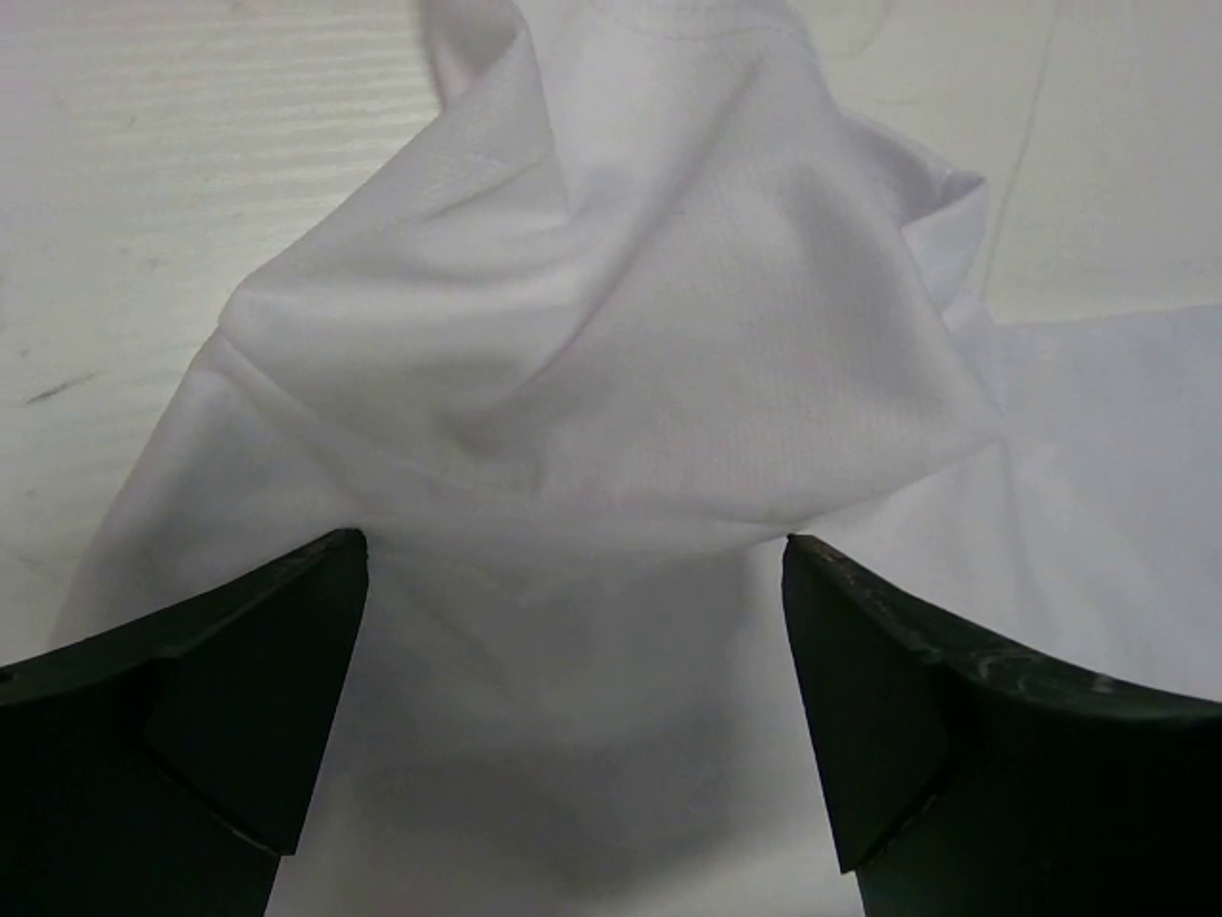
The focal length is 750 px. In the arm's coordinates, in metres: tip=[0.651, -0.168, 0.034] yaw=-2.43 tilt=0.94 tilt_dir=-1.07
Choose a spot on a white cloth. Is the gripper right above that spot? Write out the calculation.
White cloth: pixel (638, 325)
Going straight down, the gripper lands at: (563, 547)
Offset right in the image: about 0.014 m
Offset up in the image: about 0.046 m
Image right, in the arm's axes = (cos(yaw), sin(yaw)) = (cos(-2.43), sin(-2.43)) = (-0.757, -0.653)
Image up, in the arm's axes = (-sin(yaw), cos(yaw)) = (0.653, -0.757)
Move = offset right * image right + offset up * image up = 0.014 * (-0.757, -0.653) + 0.046 * (0.653, -0.757) = (0.019, -0.044) m
New position = tip + move = (0.651, -0.168) + (0.019, -0.044) = (0.670, -0.212) m
Length of the move = sqrt(0.019^2 + (-0.044)^2) = 0.048 m
Lined up (within 0.02 m)? 0.048 >= 0.02, so no
